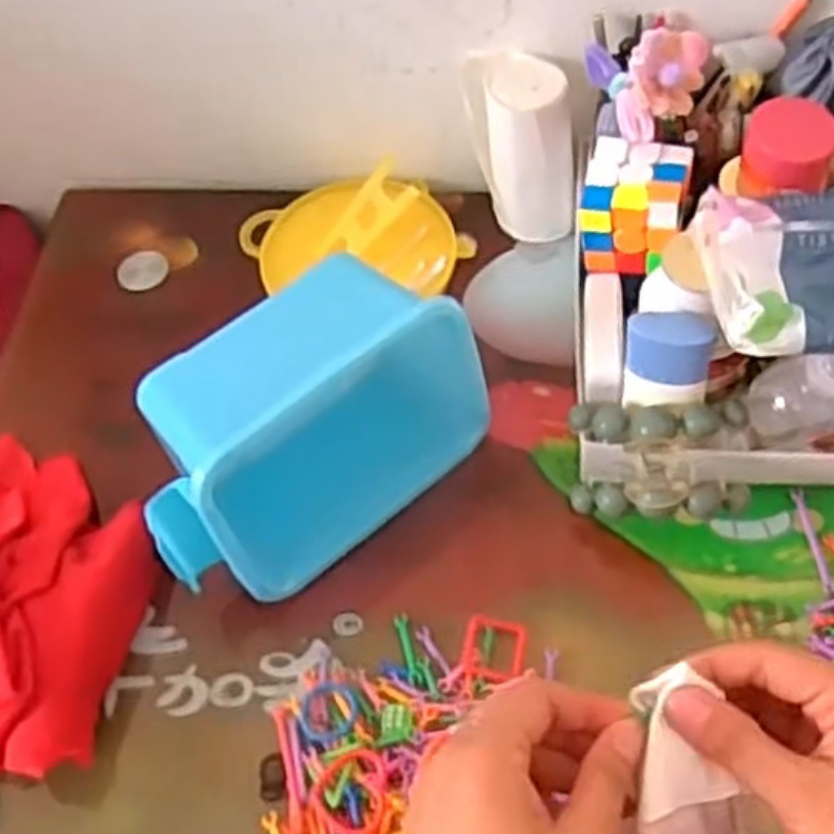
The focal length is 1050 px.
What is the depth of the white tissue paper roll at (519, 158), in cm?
69.6
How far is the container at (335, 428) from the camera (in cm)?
59.0
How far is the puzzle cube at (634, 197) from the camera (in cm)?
61.2
